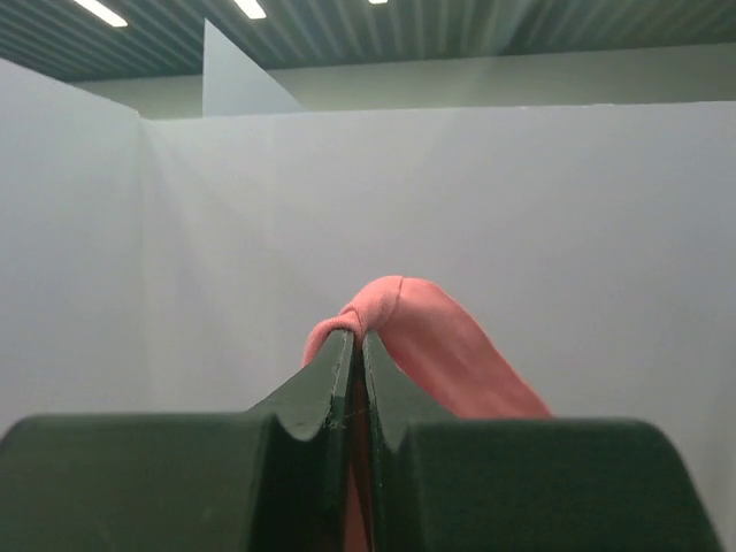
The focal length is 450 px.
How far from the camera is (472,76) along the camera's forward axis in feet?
10.283

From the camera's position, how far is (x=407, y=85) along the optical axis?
10.535 ft

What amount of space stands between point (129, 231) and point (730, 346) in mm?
973

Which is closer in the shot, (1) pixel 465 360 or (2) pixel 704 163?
(1) pixel 465 360

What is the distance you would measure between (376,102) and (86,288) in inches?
114.77

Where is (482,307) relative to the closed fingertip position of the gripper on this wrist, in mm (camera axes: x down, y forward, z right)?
(25, 557, 195)

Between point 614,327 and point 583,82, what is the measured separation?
2.966 meters

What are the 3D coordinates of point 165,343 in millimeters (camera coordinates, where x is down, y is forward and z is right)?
(118, 841, -363)

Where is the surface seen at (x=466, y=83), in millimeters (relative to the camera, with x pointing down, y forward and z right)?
(-1380, 3145, 753)

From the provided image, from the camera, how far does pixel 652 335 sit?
65.5 centimetres

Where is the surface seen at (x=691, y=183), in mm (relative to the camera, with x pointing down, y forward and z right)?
(-137, 632, 472)

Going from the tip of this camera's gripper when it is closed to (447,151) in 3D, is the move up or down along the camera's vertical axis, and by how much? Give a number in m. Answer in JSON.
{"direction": "up", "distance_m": 0.219}

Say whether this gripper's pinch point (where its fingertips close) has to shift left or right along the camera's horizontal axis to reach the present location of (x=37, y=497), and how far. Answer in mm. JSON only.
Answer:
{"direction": "left", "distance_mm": 21}

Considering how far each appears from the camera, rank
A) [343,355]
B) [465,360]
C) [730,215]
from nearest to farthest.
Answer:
[343,355], [465,360], [730,215]

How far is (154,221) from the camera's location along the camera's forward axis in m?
0.822

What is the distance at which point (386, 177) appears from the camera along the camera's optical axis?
731 millimetres

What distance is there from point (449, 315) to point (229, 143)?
2.331ft

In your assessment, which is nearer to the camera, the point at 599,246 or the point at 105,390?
the point at 599,246

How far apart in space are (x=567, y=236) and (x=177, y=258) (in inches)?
26.02

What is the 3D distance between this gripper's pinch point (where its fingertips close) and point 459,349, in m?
0.051

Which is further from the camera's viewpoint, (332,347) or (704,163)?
(704,163)

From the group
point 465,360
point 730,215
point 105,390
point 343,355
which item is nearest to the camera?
point 343,355

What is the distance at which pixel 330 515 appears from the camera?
0.066 m

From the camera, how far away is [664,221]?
64.2 cm

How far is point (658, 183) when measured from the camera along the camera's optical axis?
0.640 metres

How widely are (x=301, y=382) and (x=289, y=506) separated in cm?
5.3

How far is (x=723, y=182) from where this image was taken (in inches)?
24.59
